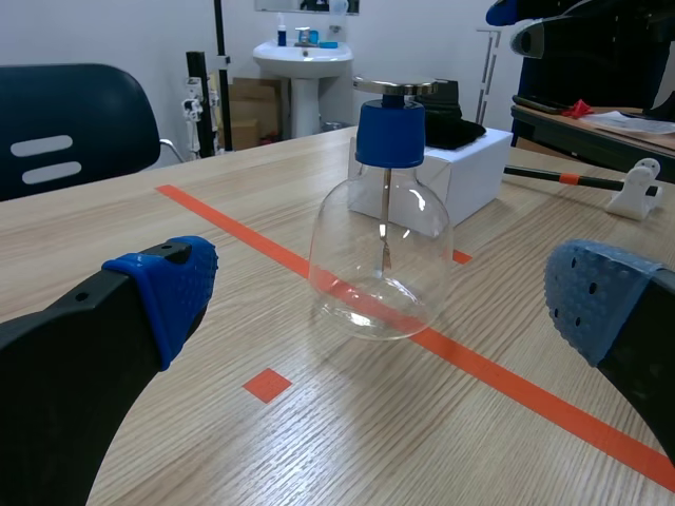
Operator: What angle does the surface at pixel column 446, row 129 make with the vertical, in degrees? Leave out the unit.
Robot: 85
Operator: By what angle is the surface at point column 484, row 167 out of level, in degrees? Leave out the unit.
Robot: 90
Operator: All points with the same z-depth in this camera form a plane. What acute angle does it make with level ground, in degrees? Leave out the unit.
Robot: 60
